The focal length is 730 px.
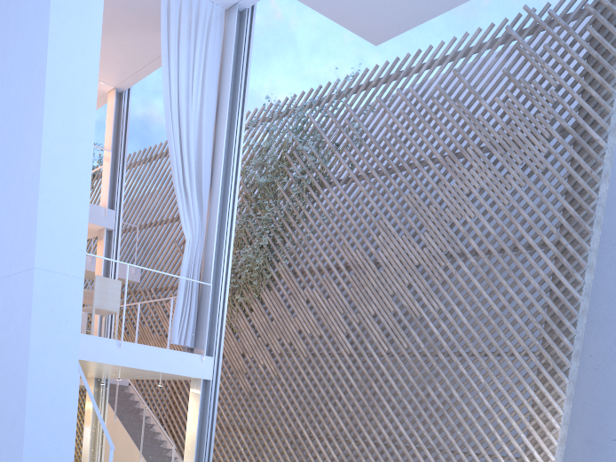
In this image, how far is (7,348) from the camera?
2857mm

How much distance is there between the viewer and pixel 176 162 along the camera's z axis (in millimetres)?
5555

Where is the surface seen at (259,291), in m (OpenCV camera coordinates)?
(-0.48, 0.57, 7.79)

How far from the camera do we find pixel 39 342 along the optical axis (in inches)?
106

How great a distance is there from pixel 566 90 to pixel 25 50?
4166 millimetres

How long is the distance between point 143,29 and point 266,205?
218 centimetres

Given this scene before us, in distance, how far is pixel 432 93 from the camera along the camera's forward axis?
23.0ft

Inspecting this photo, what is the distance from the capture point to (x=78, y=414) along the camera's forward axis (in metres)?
9.75

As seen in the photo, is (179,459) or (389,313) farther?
(179,459)

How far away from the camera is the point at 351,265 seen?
7.02 meters

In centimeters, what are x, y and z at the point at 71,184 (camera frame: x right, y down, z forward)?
(-86, -16, 290)

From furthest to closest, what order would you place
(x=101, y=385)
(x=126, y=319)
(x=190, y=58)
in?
(x=126, y=319)
(x=101, y=385)
(x=190, y=58)

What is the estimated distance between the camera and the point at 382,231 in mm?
6885

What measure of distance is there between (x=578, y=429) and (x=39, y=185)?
16.4ft

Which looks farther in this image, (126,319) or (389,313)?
(126,319)

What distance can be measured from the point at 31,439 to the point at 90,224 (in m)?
4.55

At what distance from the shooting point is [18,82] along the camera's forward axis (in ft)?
10.3

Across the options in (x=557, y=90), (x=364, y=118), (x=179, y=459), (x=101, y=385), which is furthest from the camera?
(x=179, y=459)

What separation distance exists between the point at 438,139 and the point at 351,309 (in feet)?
4.81

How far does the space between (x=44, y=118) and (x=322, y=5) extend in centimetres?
377

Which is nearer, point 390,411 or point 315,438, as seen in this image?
point 390,411

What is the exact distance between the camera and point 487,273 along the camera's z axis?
6112 mm

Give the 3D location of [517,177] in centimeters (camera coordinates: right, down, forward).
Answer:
(154, -33, 612)
